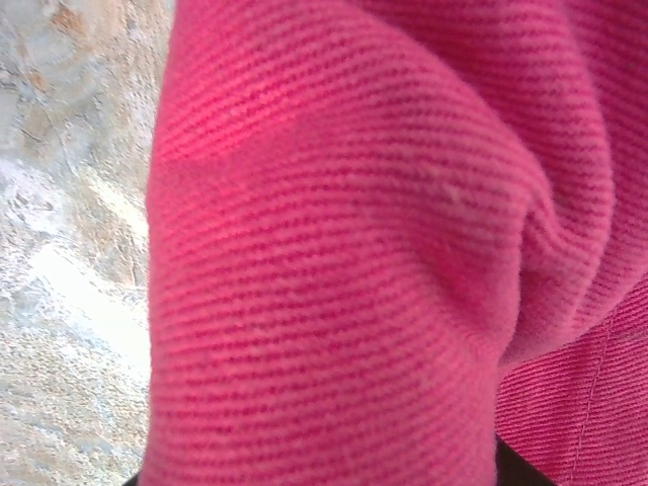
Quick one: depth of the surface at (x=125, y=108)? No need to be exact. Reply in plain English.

The distance from the camera to the surface at (x=125, y=108) is 4 inches.

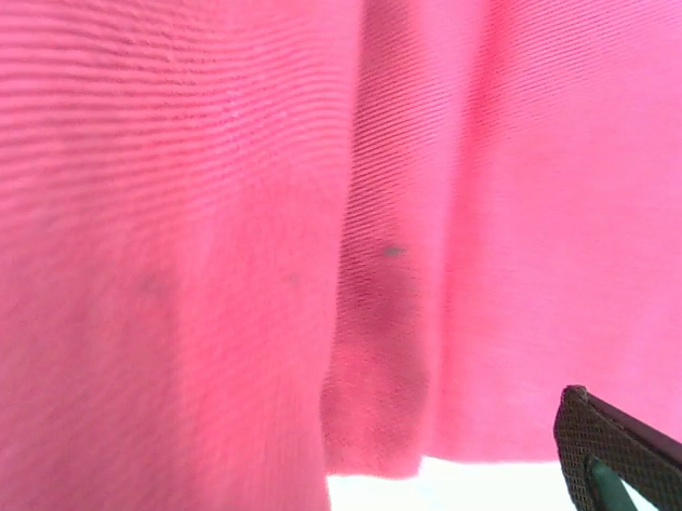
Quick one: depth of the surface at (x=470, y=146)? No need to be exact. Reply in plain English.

The distance from the camera to the surface at (x=470, y=146) is 5 inches.

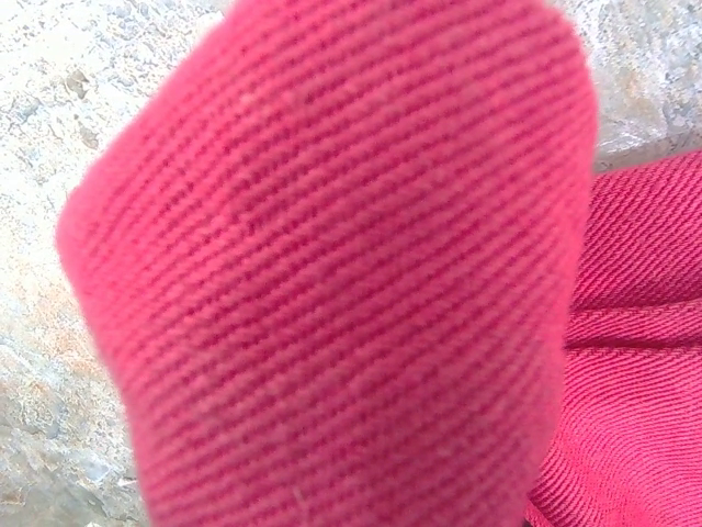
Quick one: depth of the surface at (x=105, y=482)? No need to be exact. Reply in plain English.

The distance from the camera to the surface at (x=105, y=482) is 6 inches.

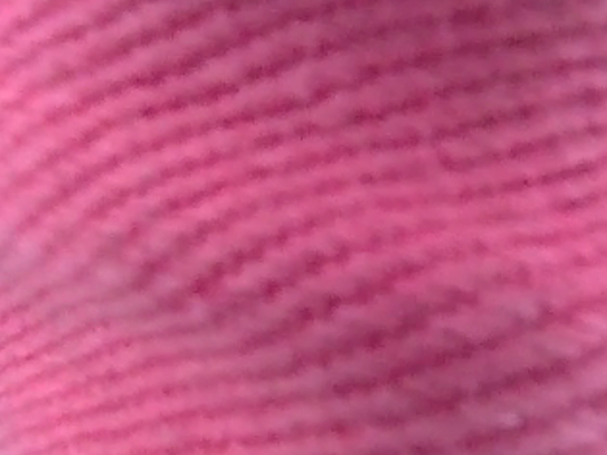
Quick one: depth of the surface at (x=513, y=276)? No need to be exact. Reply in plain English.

The distance from the camera to the surface at (x=513, y=276) is 2 inches.

